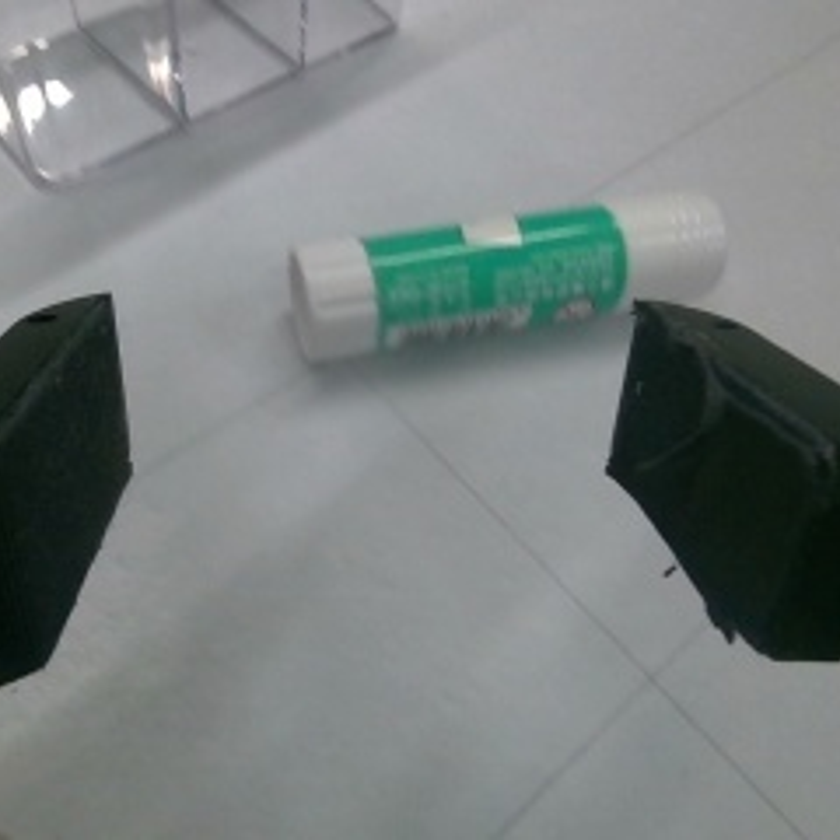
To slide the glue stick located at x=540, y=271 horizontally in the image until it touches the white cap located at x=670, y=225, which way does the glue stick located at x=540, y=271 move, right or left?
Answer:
right
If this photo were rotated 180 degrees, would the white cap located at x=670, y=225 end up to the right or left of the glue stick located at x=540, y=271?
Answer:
left
